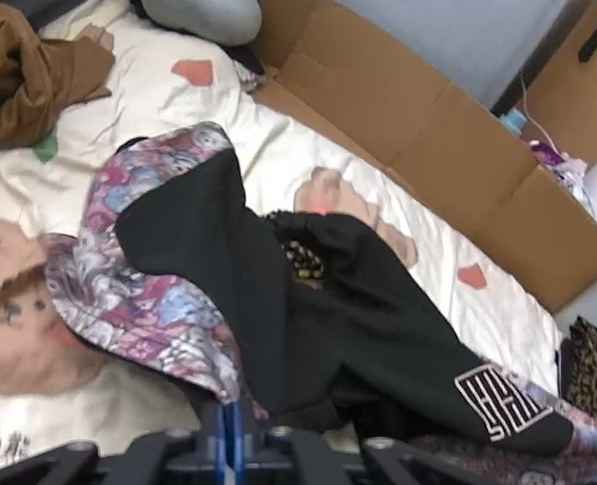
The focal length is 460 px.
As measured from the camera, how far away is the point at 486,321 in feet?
2.134

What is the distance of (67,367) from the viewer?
0.307 m

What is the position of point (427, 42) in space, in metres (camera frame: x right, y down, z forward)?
(0.250, -0.374, 0.750)

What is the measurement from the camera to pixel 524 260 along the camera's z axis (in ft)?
2.553

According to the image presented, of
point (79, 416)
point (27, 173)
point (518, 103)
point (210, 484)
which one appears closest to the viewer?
point (210, 484)

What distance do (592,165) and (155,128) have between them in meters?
0.979

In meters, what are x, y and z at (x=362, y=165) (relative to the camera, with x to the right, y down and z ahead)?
(0.112, -0.133, 0.758)

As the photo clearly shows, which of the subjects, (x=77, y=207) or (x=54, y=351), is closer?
(x=54, y=351)

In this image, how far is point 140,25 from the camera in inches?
24.63

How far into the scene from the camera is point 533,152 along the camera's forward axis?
0.698 metres

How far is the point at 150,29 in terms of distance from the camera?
2.057 ft

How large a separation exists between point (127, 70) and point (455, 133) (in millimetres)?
558

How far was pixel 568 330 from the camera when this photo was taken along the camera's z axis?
30.38 inches

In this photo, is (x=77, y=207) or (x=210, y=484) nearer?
(x=210, y=484)

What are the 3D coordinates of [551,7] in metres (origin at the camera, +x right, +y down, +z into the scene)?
(0.473, -0.435, 0.635)

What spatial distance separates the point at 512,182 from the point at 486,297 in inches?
8.48

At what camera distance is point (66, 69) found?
1.593 feet

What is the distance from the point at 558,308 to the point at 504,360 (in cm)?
26.7

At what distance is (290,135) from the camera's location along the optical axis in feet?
2.316

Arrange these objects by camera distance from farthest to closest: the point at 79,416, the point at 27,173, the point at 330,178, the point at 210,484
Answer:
the point at 330,178, the point at 27,173, the point at 79,416, the point at 210,484

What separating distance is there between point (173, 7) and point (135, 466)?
0.692 m

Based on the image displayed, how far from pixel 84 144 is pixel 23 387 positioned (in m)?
0.300

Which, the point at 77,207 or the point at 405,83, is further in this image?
the point at 405,83
